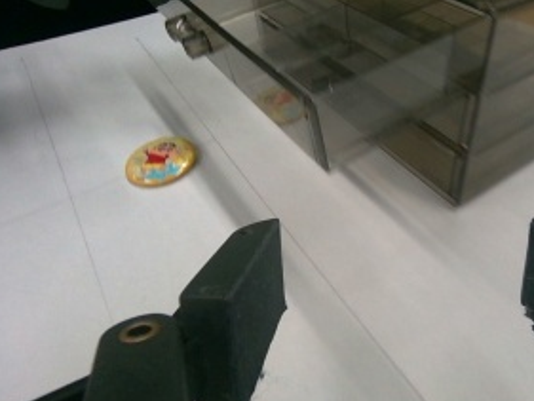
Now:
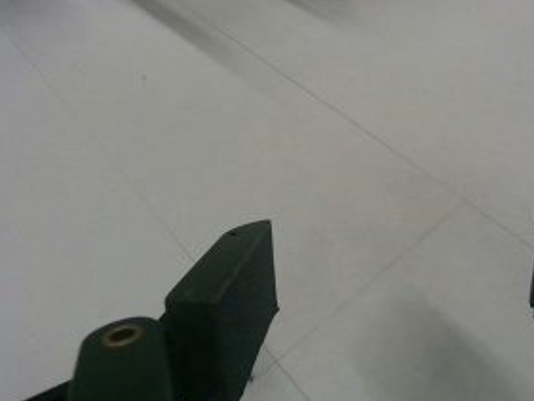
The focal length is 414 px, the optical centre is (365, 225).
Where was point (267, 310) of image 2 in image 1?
on the gripper
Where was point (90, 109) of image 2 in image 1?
hidden
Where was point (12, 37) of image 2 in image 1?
[88, 241]
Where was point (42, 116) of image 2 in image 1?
hidden
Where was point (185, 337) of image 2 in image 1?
on the gripper
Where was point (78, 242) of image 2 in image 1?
out of view
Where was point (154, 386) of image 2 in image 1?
on the gripper
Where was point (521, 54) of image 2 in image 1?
out of view
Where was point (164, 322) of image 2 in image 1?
on the gripper
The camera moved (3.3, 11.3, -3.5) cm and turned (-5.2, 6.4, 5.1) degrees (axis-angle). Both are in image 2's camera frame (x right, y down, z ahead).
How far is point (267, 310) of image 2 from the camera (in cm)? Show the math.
Same point in image 1: it moves with the camera, so can't triangulate
Estimated depth ≈ 9.4 cm
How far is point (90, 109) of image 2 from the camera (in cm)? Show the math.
Same point in image 1: hidden, so can't triangulate
Estimated depth ≈ 20.0 cm
